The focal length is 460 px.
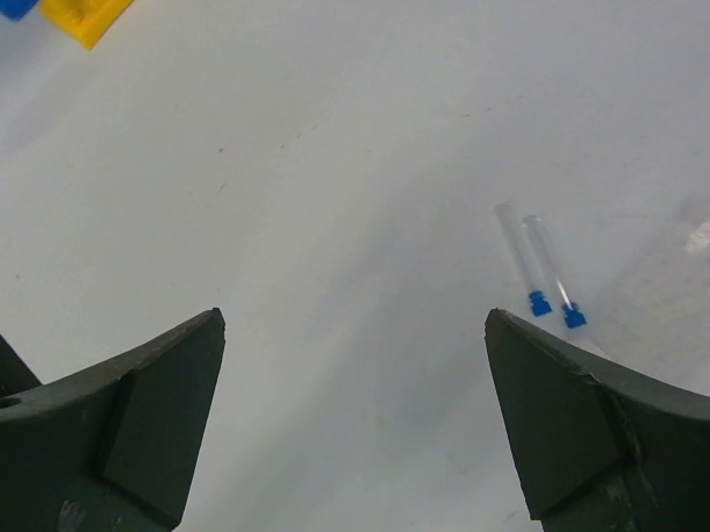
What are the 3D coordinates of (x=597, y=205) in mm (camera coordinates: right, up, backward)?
(183, 46, -340)

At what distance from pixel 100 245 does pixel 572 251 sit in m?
0.40

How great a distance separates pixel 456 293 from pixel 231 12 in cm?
35.2

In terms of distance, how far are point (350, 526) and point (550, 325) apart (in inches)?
7.86

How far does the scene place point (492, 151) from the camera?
0.36 metres

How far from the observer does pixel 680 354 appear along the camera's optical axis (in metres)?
0.30

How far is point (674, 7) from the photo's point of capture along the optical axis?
37.2 cm

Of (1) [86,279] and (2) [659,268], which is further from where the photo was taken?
(1) [86,279]

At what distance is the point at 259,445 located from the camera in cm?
33.8

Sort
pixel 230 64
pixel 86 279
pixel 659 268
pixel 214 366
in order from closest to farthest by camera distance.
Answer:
pixel 214 366
pixel 659 268
pixel 86 279
pixel 230 64

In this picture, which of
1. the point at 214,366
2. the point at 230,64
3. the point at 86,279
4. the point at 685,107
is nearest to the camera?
the point at 214,366

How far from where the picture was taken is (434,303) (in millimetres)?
342

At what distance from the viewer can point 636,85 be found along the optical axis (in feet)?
1.18

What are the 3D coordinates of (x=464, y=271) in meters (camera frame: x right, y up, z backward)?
(0.083, -0.004, -0.344)

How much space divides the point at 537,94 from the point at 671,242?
154 mm

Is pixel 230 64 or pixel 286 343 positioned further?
pixel 230 64

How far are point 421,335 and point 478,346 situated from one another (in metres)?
0.04

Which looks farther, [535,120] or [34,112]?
[34,112]

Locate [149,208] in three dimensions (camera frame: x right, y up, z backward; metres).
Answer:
(-0.184, 0.051, -0.406)

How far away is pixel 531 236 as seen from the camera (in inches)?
13.47

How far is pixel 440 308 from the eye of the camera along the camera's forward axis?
340 mm

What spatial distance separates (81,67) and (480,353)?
18.71 inches

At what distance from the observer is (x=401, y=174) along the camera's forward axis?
373mm
